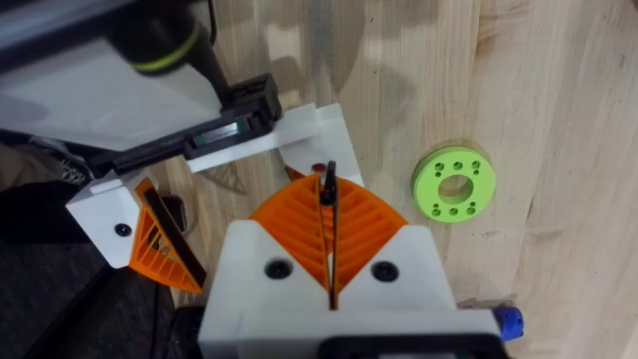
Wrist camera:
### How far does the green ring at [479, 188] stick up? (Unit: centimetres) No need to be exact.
2 cm

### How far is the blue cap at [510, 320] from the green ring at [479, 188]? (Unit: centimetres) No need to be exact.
19 cm

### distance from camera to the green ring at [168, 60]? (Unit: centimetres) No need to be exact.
8 cm

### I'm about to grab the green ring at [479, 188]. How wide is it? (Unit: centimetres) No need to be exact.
9 cm

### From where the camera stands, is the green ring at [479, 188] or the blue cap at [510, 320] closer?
The green ring

